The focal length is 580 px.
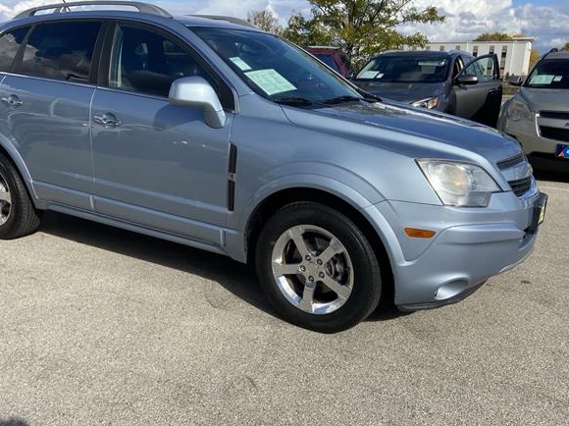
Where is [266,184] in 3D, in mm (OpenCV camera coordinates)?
(-104, -165, 3272)

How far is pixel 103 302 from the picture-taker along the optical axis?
3636 millimetres

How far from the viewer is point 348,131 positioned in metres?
3.16

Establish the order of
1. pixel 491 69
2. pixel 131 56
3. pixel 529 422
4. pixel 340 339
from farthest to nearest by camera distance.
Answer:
pixel 491 69
pixel 131 56
pixel 340 339
pixel 529 422

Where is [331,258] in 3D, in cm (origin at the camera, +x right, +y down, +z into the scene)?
(26, 25, 320)

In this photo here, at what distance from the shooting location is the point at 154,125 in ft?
11.9

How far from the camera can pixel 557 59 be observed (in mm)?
8737

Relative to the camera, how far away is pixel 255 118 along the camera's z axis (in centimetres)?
335

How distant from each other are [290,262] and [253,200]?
0.43 metres

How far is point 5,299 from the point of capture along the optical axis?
11.9ft

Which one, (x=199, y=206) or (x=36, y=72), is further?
(x=36, y=72)

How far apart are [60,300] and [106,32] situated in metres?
1.88

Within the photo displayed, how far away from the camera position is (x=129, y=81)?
3869 millimetres

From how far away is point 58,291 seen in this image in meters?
3.79

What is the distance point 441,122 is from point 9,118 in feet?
10.5

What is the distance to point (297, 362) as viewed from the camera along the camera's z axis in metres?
3.01

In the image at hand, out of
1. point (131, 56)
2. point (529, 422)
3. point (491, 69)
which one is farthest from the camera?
point (491, 69)

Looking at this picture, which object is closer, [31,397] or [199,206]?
[31,397]

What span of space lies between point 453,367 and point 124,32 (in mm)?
3014

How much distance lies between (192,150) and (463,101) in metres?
6.67

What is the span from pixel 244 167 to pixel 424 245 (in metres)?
1.11

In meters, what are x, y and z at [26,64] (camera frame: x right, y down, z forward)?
(-2.00, -1.15, 4.40)

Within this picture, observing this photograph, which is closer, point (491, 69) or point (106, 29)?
point (106, 29)
